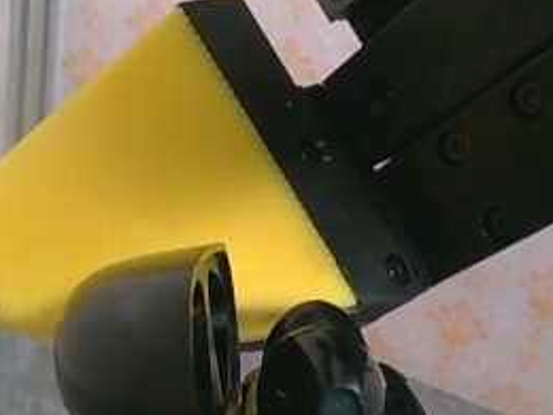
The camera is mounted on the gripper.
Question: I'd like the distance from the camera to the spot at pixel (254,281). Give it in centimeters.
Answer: 12.2cm

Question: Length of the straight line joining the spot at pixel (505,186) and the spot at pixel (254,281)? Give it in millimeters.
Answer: 44mm

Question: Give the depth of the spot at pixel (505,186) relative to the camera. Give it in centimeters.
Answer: 13.2cm

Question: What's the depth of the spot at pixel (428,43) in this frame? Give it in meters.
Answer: 0.136m

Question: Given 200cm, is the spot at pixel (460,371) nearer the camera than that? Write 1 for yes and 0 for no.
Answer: 1

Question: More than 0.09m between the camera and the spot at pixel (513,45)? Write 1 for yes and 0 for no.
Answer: 1

